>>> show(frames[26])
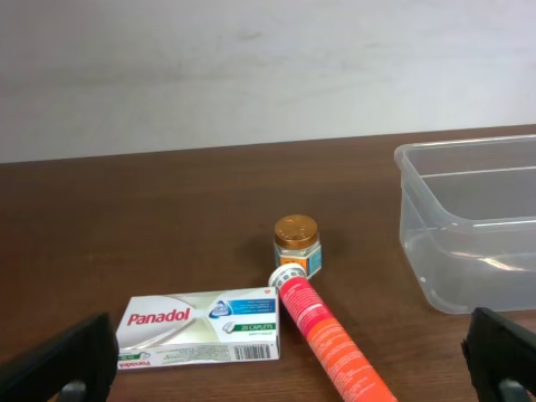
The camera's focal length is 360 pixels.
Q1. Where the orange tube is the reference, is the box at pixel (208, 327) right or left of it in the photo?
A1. left

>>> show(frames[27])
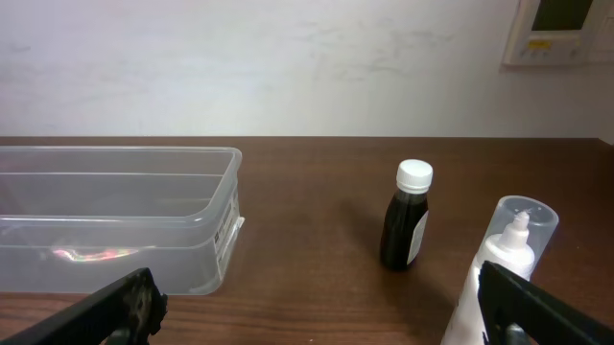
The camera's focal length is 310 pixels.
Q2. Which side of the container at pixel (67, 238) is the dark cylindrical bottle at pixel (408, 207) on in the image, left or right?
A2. right

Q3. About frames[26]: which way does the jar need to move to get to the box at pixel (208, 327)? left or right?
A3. left

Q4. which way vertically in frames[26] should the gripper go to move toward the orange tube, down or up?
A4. down

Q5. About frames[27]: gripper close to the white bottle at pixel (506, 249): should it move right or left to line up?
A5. right

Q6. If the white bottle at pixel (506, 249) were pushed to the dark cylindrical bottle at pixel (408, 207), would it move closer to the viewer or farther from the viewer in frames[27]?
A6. farther

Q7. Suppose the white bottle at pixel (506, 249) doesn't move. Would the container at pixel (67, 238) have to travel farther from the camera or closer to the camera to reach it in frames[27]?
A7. closer

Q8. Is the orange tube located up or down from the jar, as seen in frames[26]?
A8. down

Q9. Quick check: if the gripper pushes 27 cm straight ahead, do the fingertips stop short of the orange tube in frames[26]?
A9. no

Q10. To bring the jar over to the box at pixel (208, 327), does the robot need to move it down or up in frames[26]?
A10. down

